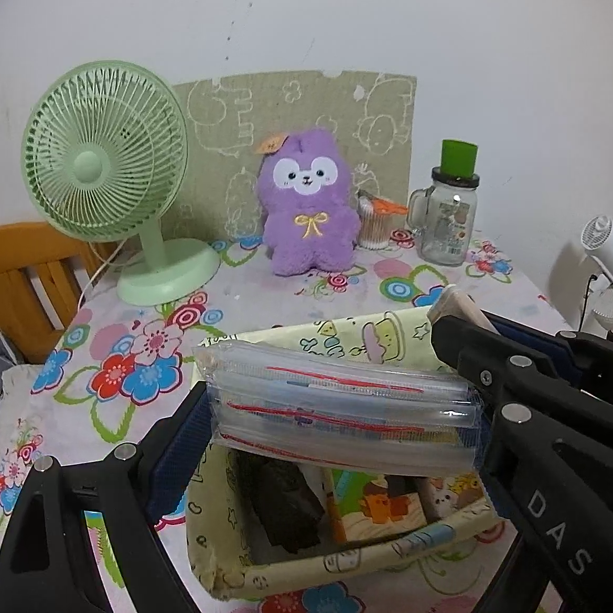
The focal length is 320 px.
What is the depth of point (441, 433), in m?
0.092
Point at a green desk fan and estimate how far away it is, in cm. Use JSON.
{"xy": [106, 150], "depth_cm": 23.6}
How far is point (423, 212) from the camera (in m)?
0.458
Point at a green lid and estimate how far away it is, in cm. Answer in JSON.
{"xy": [458, 154], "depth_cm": 38.7}
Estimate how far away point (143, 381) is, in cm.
29.0
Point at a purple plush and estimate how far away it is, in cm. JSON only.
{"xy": [304, 183], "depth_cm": 42.2}
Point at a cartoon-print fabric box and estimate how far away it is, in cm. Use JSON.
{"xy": [222, 564], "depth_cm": 10.0}
